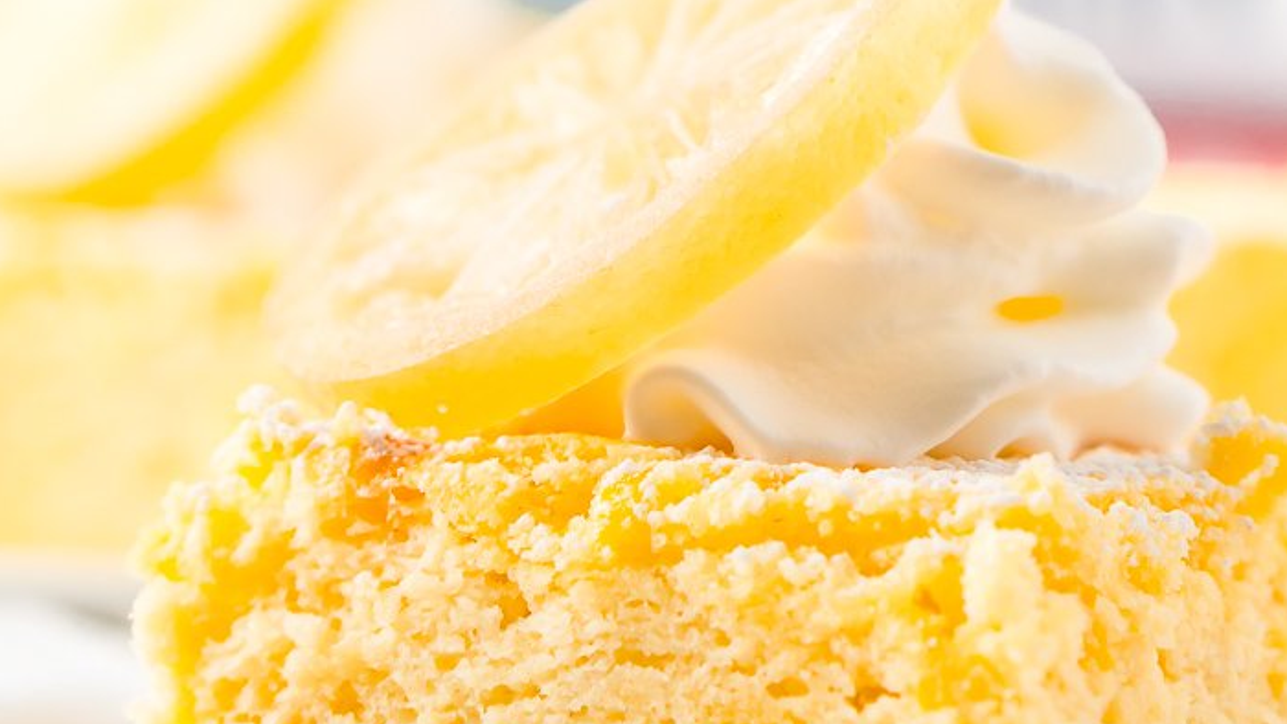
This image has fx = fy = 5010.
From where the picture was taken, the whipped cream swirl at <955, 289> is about 33.6 cm away.
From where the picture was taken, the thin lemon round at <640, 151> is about 32.2 cm away.
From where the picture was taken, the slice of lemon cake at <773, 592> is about 30.5 cm away.
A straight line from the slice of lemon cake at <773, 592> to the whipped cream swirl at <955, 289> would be 3.8 cm long.
